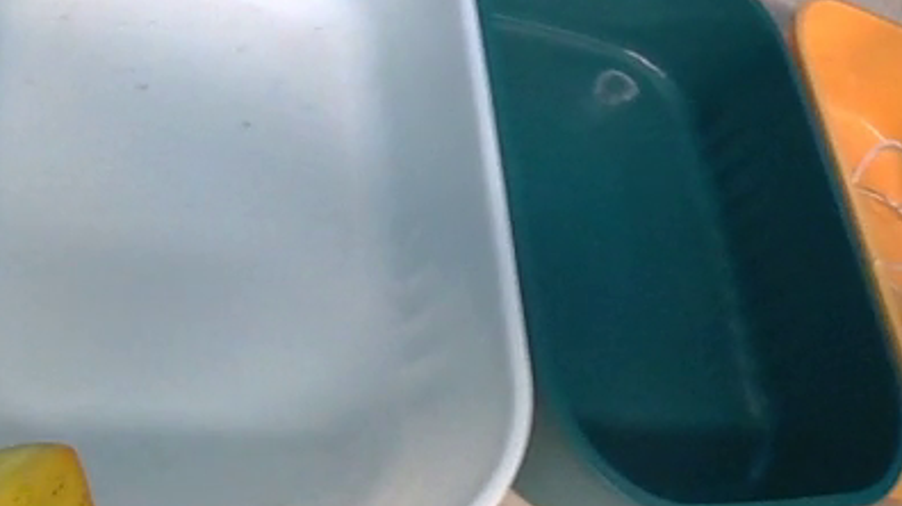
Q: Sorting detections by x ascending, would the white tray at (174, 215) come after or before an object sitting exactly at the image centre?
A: before
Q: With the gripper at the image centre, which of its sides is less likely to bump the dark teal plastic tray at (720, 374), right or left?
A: left
